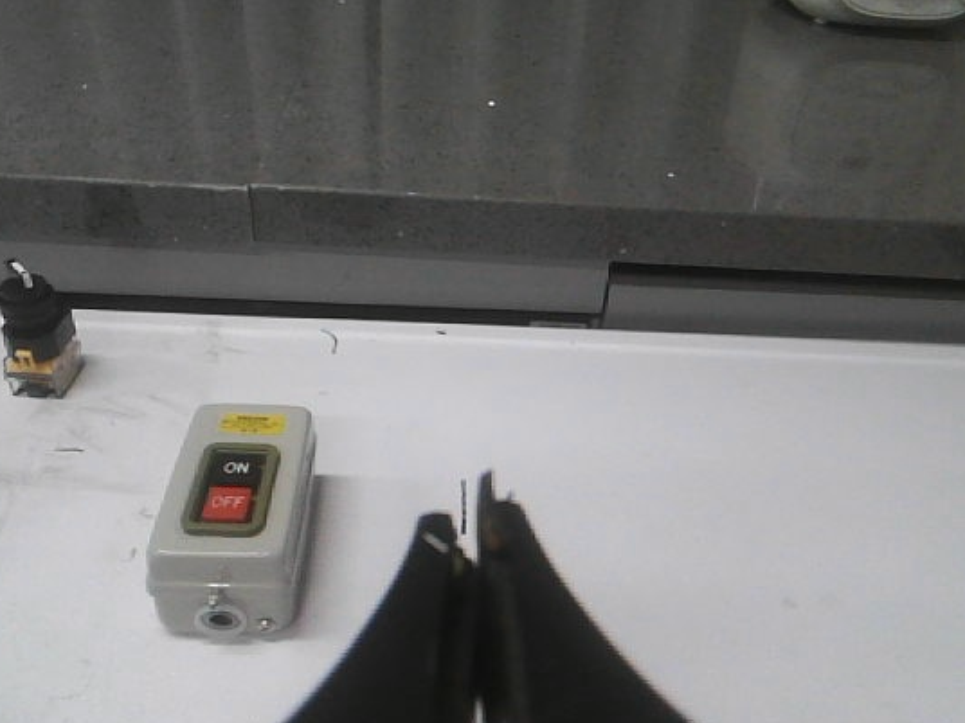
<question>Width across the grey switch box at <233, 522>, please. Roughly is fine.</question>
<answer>approximately 6 centimeters</answer>
